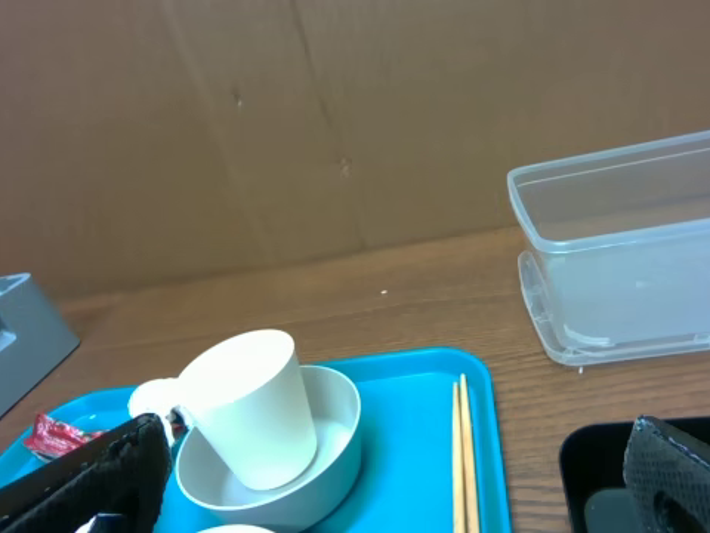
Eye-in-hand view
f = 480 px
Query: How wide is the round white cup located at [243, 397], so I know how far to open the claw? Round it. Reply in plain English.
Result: Best guess: 3 inches.
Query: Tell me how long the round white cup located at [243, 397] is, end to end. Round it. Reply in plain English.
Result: Somewhere around 4 inches.
